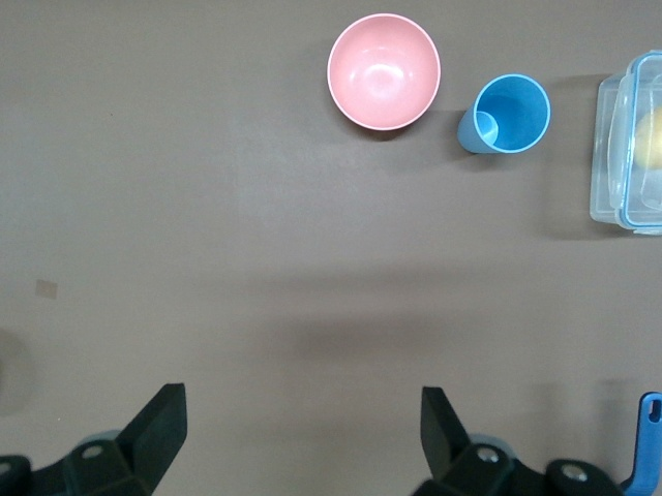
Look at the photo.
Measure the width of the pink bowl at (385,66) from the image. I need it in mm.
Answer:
The width of the pink bowl at (385,66) is 132 millimetres.
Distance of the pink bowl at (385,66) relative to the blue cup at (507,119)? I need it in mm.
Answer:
The direct distance between the blue cup at (507,119) and the pink bowl at (385,66) works out to 168 millimetres.
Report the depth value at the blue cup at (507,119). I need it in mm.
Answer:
The blue cup at (507,119) lies at roughly 499 millimetres from the camera.
